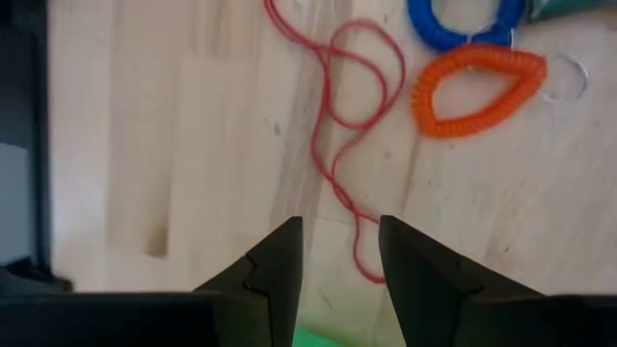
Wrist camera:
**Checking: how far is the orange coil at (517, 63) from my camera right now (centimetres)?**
13.7

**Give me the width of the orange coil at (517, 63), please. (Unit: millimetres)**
41

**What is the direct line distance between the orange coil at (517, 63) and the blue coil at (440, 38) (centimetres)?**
3.5

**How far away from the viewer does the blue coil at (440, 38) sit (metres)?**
0.146

